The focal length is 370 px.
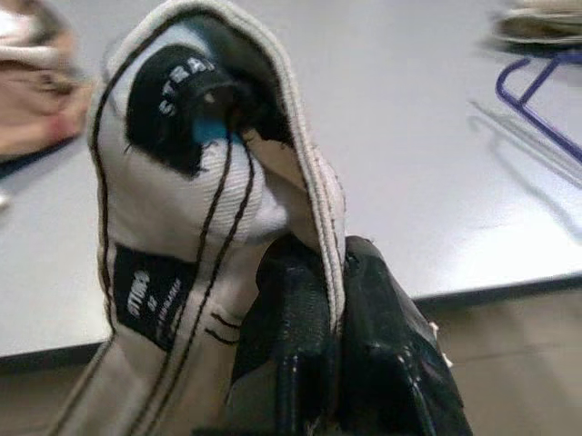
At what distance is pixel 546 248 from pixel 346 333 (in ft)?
0.776

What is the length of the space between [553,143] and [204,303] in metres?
0.336

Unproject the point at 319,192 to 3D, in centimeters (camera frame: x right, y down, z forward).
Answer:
(0.4, -0.5, 6.7)

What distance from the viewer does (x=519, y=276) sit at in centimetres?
23.1

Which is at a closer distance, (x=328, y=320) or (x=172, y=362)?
(x=328, y=320)

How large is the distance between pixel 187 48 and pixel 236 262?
0.047 metres

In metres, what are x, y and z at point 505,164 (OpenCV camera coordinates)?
(0.169, -0.045, 0.293)

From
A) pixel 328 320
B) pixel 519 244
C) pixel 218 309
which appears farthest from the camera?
pixel 519 244

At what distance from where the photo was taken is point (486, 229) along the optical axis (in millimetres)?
246

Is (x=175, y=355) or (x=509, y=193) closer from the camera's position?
(x=175, y=355)

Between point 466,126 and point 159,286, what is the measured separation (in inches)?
12.59

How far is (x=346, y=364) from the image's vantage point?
61mm

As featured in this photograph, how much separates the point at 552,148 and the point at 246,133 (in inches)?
12.84

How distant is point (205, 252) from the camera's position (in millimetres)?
85

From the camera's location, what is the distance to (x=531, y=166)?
29.0 centimetres

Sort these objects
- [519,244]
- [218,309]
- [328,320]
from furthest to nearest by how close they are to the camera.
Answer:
[519,244] > [218,309] > [328,320]

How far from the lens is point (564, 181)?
27.7 centimetres

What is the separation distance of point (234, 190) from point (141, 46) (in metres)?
0.032

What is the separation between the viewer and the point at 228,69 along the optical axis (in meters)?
0.070

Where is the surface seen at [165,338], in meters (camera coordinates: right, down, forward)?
(-0.034, 0.031, 0.097)

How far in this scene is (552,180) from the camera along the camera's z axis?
278 mm

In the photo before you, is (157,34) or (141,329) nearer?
(157,34)

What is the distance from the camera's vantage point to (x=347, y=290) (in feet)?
0.217
